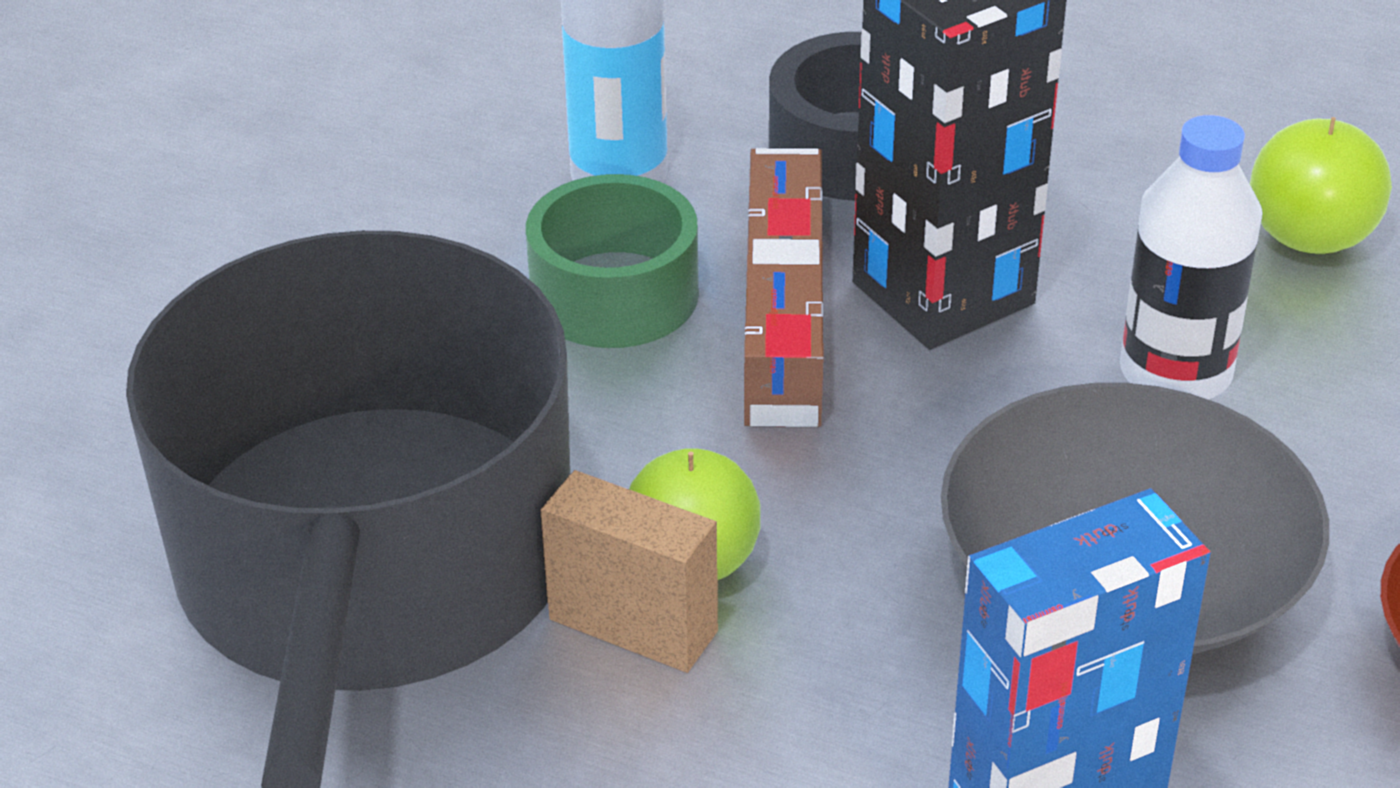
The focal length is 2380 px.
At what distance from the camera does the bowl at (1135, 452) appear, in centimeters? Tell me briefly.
118.0cm from the camera.
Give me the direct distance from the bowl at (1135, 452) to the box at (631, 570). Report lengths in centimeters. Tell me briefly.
The distance is about 27.6cm.
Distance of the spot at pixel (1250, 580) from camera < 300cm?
yes
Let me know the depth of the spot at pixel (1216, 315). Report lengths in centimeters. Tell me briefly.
The depth is 119.6cm.
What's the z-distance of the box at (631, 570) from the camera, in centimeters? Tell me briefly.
Approximately 106.7cm.
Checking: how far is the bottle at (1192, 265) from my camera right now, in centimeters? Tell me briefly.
Around 117.4cm.
